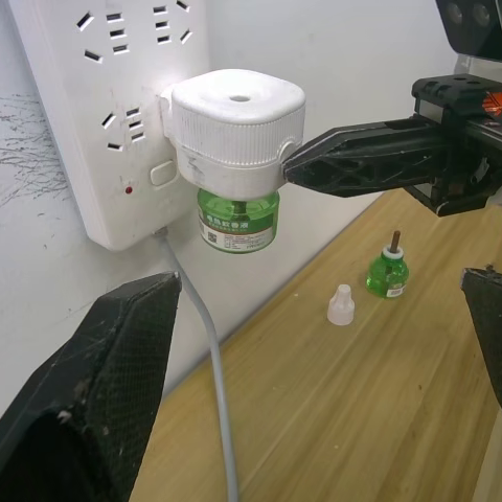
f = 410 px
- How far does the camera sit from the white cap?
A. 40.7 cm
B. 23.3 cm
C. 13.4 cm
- A.
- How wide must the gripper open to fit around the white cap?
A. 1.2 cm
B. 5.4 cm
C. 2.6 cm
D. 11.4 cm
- C.
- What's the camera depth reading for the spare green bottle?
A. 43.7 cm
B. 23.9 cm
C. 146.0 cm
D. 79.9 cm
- A.
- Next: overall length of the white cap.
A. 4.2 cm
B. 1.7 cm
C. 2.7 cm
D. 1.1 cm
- A.
